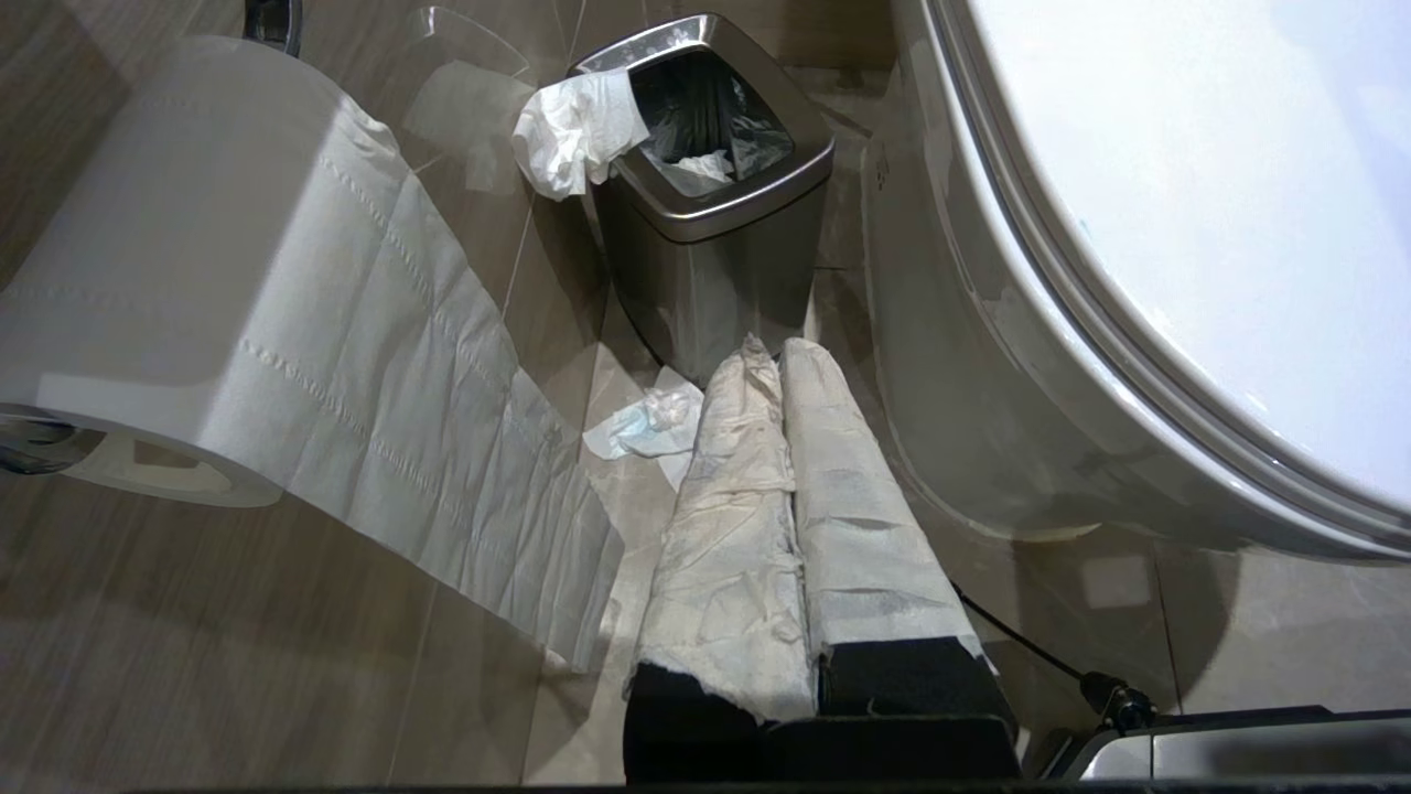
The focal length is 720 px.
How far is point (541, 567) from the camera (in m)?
0.373
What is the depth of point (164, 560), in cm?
24.3
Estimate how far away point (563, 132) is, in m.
0.568
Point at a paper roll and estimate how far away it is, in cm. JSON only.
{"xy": [167, 275], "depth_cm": 14.7}
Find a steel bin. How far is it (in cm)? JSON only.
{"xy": [706, 199], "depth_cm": 55.9}
